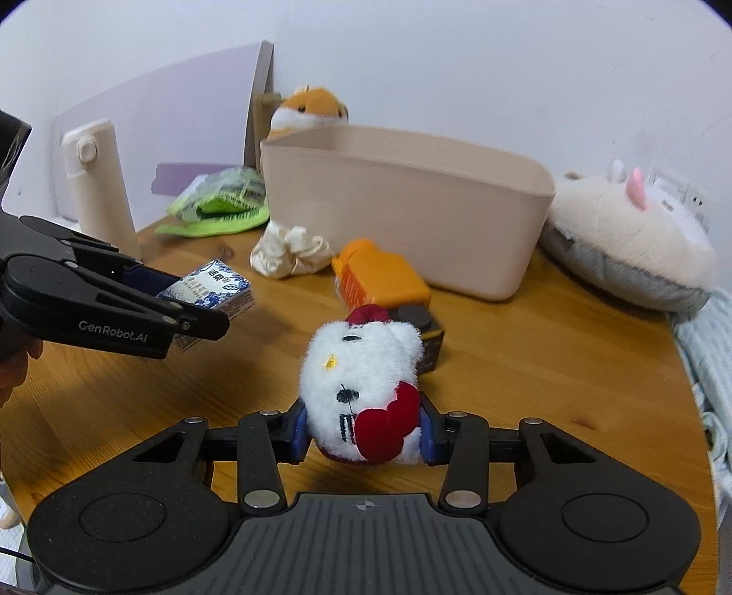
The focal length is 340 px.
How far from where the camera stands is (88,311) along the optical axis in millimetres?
100

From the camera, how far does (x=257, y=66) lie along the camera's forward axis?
1.807 ft

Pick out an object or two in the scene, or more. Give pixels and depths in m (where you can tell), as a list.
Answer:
- small dark jar (426,334)
- container (403,206): 0.276 m
- tissue pack (215,289): 0.202 m
- large pale plush (632,238): 0.264 m
- cream flask (99,183): 0.249 m
- bench (526,366): 0.253 m

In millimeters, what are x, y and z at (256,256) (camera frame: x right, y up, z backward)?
(-108, 64, -326)

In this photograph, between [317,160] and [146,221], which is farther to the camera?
[146,221]

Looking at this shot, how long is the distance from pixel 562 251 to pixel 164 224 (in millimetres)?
549

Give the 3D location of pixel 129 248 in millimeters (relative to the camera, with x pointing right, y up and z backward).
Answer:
(-271, 83, -320)

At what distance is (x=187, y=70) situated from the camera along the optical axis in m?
0.602

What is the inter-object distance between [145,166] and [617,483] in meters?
1.121

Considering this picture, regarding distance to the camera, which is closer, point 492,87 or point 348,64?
point 492,87

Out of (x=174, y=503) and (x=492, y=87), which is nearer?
(x=174, y=503)

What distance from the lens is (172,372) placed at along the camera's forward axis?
22.6 centimetres

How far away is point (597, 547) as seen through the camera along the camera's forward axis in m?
0.037

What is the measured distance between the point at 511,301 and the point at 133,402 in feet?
1.131

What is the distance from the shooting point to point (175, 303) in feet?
0.496

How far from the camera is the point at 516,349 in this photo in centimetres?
26.8

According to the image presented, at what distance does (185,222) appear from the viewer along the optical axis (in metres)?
0.414

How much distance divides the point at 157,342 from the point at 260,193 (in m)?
0.400
